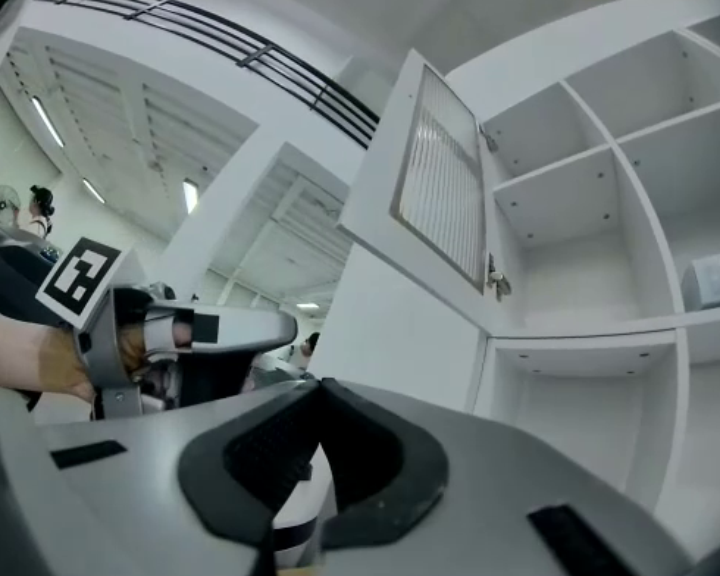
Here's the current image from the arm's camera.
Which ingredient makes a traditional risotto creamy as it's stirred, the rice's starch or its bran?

The rice's starch

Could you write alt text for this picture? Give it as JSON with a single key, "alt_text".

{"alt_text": "Wide-angle view past a gripper's black jaws toward white cabinet shelves, with a hand in a device bearing a black-and-white square marker at left."}

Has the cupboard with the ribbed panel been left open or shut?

Open

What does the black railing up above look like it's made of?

Painted metal

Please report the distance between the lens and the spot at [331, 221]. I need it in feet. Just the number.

7.7

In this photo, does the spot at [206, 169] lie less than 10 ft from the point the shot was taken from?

yes

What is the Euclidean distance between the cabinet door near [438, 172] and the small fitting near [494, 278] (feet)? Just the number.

0.6

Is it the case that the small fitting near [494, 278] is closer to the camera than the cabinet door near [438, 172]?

no

